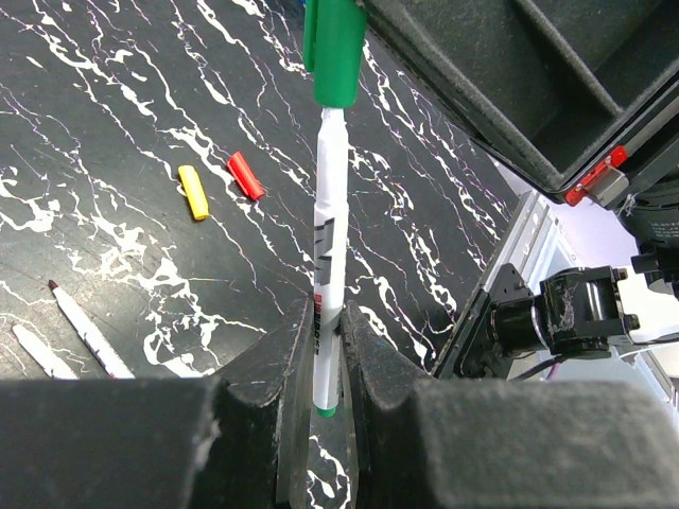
more distant: the point at (112, 189) or the point at (254, 220) = The point at (254, 220)
depth reading for the point at (395, 176) = 19.0 inches
the point at (277, 60) depth estimate = 16.8 inches
